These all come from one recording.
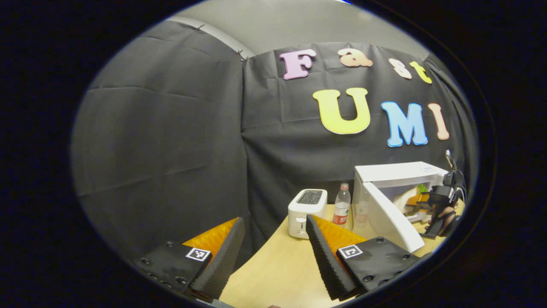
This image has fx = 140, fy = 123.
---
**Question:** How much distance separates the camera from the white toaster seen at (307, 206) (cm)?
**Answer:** 45.3

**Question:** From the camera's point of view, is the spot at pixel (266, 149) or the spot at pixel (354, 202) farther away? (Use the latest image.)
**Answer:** spot at pixel (266, 149)

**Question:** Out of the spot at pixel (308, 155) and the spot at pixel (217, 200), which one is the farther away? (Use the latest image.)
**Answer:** spot at pixel (308, 155)

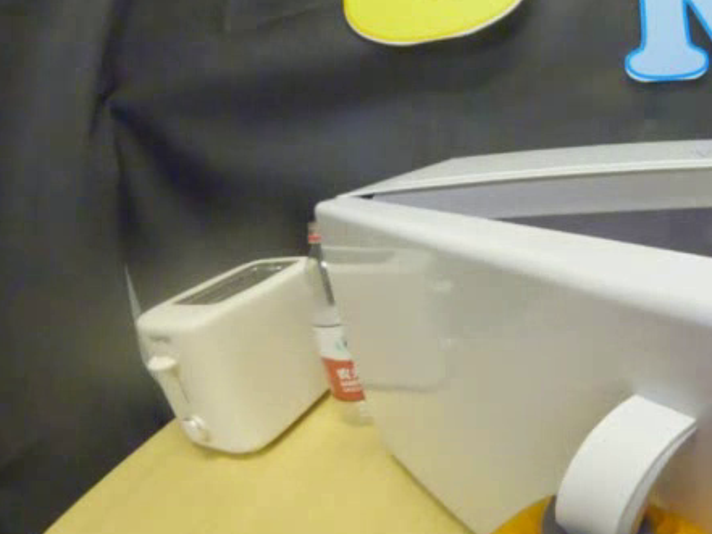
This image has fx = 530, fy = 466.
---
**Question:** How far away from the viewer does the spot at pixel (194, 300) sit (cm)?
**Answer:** 58.3

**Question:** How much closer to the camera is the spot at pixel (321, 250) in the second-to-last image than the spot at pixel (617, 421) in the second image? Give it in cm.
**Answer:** 4.0

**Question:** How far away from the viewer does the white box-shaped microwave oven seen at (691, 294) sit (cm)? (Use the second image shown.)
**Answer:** 10.1

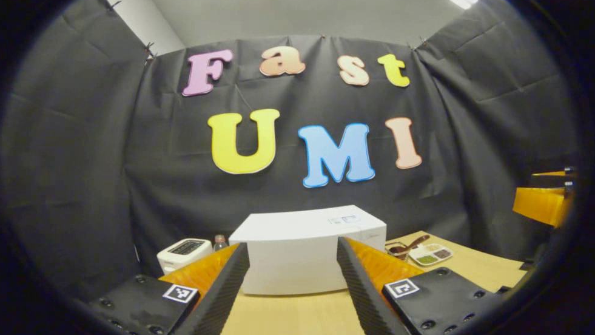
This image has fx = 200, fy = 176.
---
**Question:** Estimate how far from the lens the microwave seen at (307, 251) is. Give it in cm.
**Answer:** 46.6

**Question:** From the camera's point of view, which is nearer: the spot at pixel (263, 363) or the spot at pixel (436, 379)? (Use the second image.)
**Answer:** spot at pixel (436, 379)

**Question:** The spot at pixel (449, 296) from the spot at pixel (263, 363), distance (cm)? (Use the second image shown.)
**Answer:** 40.2

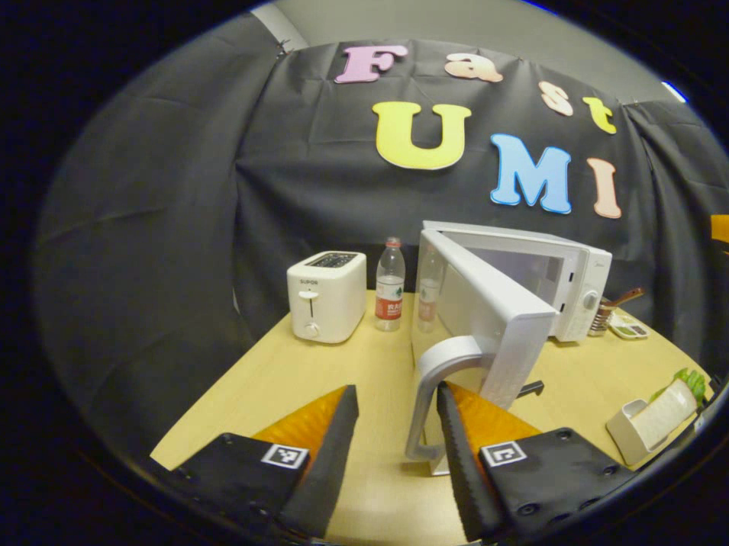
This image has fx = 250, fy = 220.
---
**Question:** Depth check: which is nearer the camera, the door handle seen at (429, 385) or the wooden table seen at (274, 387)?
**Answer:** door handle

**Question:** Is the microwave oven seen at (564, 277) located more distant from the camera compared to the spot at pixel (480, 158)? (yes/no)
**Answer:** no

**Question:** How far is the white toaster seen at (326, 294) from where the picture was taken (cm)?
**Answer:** 47.5

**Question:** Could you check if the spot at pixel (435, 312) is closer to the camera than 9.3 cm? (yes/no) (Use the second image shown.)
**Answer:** no

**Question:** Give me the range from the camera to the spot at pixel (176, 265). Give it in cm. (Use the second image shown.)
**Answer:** 98.6

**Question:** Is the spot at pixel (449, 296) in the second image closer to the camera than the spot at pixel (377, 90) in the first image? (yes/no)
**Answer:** yes

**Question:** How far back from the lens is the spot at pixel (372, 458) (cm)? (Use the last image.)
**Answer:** 22.8

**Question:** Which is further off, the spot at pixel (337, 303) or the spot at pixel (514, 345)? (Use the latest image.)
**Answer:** spot at pixel (337, 303)

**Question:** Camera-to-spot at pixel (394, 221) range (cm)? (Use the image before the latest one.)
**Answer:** 87.0

